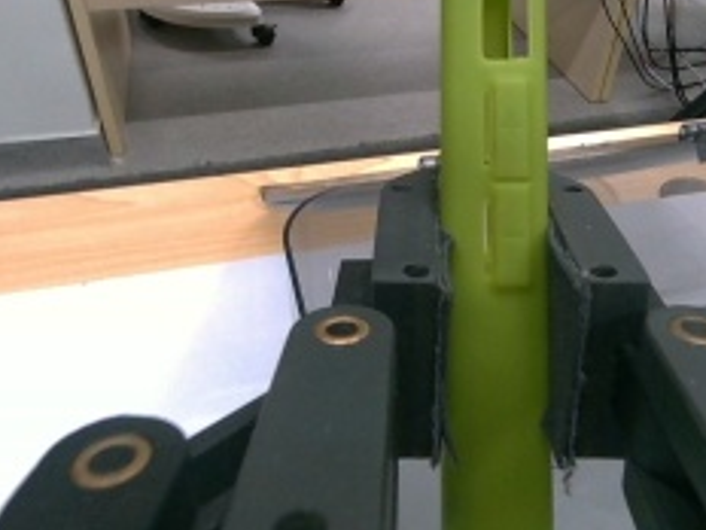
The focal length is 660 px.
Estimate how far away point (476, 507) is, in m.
0.090
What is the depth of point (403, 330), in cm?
7.8
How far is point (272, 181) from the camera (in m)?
0.395
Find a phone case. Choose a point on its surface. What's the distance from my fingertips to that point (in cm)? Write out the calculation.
Where the fingertips would meet: pixel (472, 231), depth ≈ 11.4 cm
Phone case: pixel (494, 202), depth ≈ 9.0 cm
Forward = object depth − fingertip depth = 9.0 − 11.4 = -2.4 cm
Right of the fingertips ≈ 0.1 cm
Down from the fingertips ≈ -0.5 cm
Total distance = √(forward² + right² + down²) = √((-2.4)² + 0.1² + (-0.5)²) = 2.5 cm
